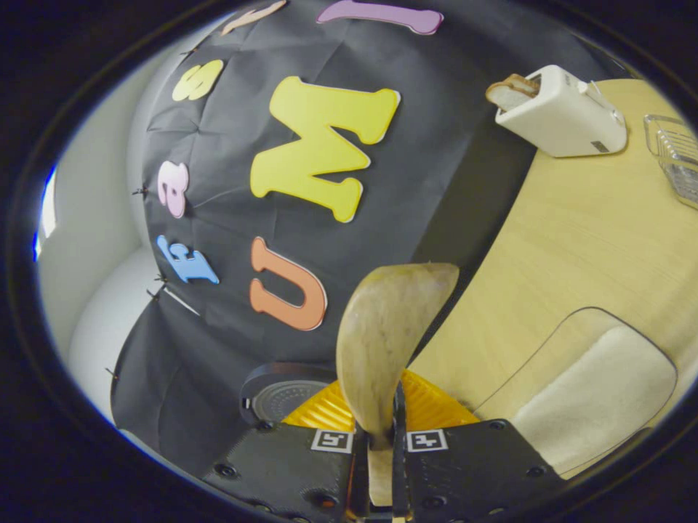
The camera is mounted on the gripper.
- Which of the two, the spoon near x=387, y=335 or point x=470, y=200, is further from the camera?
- Point x=470, y=200, it's more distant.
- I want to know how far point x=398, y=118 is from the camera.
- About 41.6 cm from the camera.
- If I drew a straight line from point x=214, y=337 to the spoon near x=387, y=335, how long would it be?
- My estimate is 117.8 cm.
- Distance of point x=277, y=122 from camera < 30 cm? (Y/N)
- N
